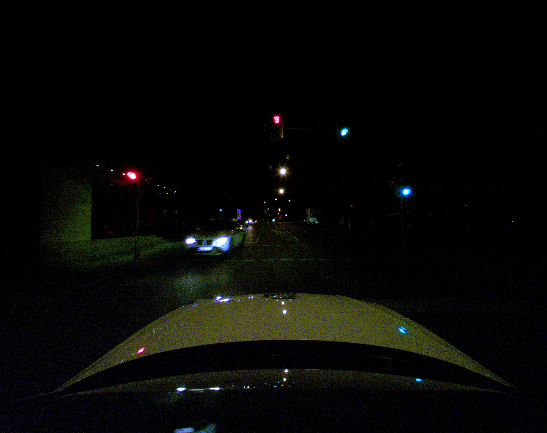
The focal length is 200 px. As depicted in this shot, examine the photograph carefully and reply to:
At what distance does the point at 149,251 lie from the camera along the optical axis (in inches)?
358

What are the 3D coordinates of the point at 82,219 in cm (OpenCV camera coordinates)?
(-668, 15, 702)

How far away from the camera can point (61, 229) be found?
20.8 ft

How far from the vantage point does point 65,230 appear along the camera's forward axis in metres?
6.44

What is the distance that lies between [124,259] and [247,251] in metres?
4.55

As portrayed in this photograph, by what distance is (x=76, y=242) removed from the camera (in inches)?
268

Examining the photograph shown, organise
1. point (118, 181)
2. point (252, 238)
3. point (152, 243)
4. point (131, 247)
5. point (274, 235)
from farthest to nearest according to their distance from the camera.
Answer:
point (274, 235)
point (252, 238)
point (152, 243)
point (131, 247)
point (118, 181)

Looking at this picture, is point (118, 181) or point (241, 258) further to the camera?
point (118, 181)

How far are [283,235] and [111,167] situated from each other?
12876 mm

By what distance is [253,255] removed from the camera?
326 inches

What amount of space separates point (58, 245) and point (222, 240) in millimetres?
4893

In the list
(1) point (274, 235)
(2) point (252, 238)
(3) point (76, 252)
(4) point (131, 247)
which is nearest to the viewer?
(3) point (76, 252)

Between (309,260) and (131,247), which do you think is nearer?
(309,260)

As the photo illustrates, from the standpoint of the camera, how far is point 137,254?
7538 millimetres

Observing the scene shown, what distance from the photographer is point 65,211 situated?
6.46 m

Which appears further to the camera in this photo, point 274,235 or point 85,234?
point 274,235

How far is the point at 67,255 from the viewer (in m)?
6.51

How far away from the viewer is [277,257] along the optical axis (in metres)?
7.85

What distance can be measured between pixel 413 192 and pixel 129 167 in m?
32.8

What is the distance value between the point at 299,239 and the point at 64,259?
37.1 feet

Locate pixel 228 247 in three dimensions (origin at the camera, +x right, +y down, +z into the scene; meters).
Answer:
(-1.97, 1.29, 8.33)

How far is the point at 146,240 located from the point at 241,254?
18.2 feet

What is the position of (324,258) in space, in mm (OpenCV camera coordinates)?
(1734, 1578, 7508)
